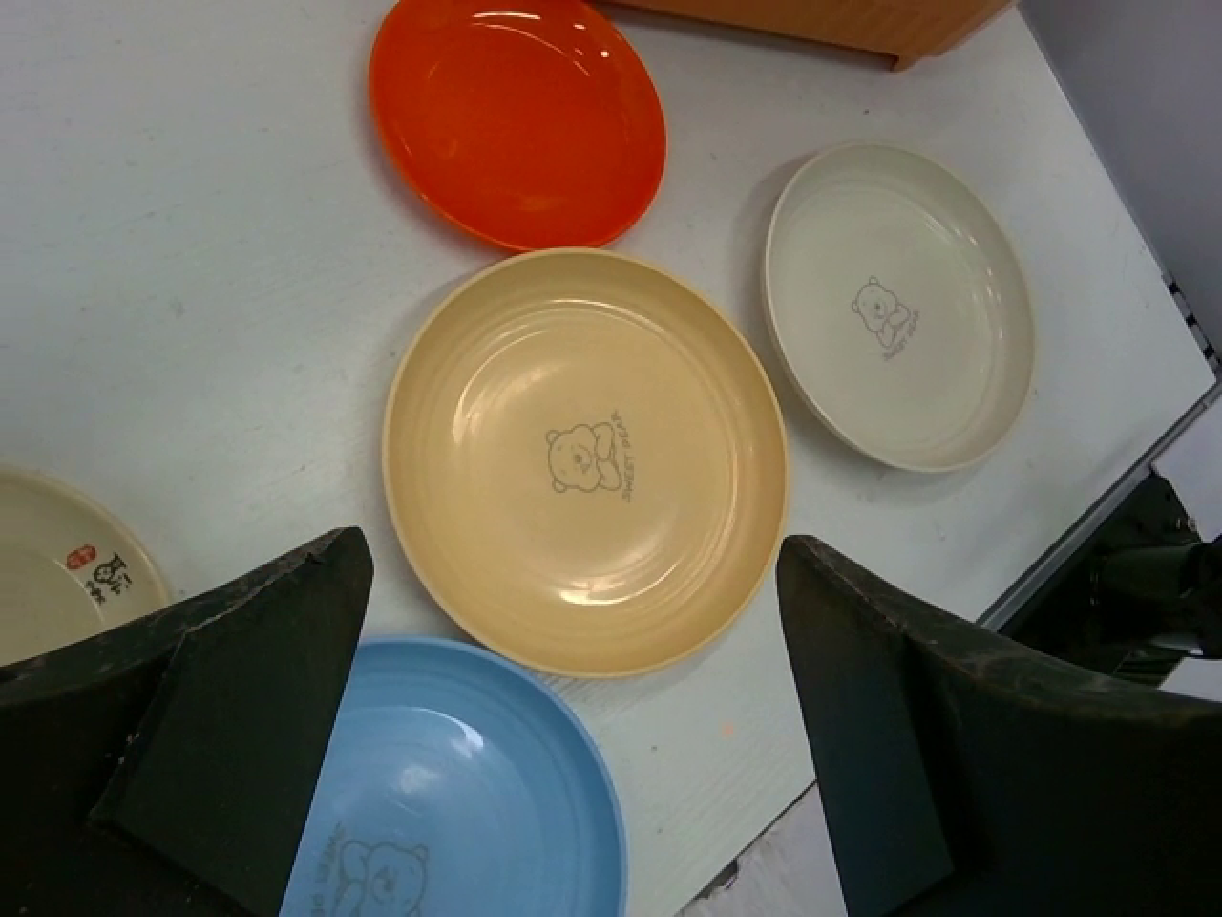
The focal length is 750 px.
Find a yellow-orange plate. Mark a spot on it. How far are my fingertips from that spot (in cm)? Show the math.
Where the fingertips would meet: at (569, 550), depth: about 14.9 cm
Yellow-orange plate: at (583, 459), depth: about 36.1 cm
Ahead = object depth - fingertip depth = 36.1 - 14.9 = 21.2 cm
Right of the fingertips: about -0.1 cm
Down from the fingertips: about -2.0 cm
Distance = sqrt(ahead^2 + right^2 + down^2) = sqrt(21.2^2 + (-0.1)^2 + (-2.0)^2) = 21.3 cm
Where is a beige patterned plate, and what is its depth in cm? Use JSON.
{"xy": [48, 564], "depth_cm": 27.6}
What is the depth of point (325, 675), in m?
0.13
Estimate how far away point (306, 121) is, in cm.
33.9
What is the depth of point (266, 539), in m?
0.31
